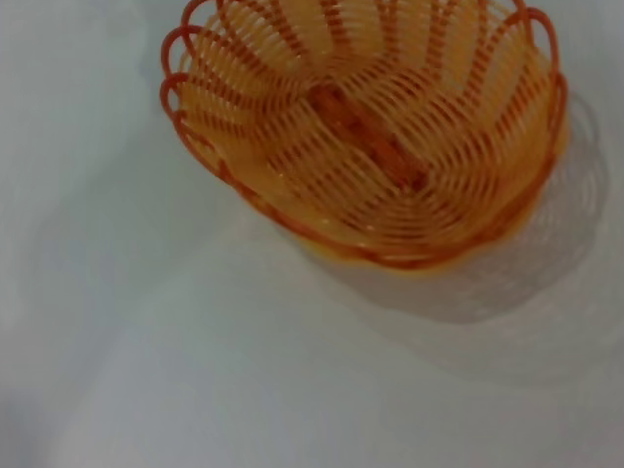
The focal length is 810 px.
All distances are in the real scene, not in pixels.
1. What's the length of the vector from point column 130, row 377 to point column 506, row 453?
15 cm
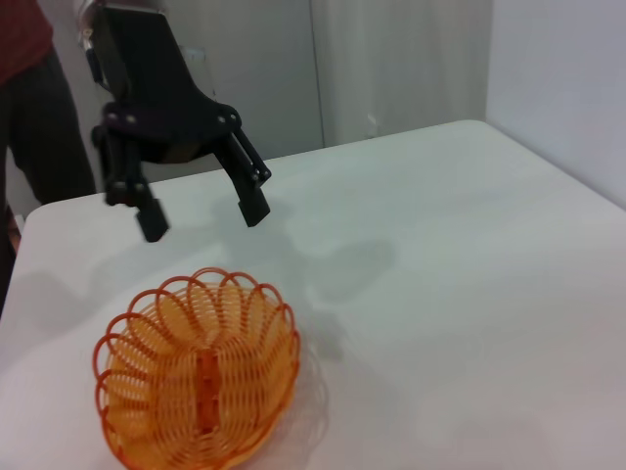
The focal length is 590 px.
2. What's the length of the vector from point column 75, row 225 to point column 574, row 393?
53 cm
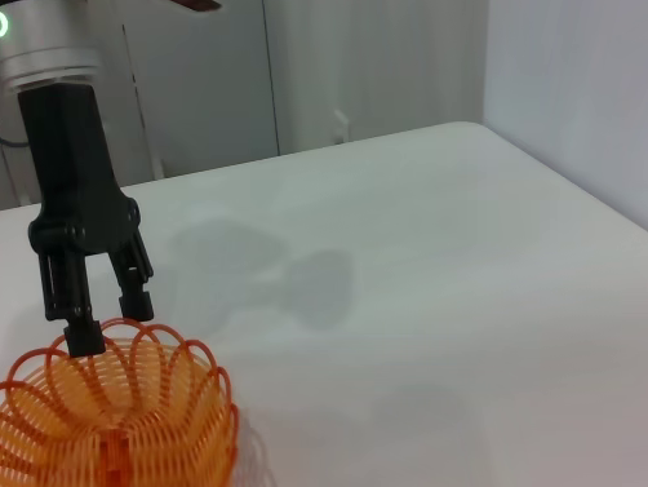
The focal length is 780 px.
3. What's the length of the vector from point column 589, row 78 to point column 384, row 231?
22 cm
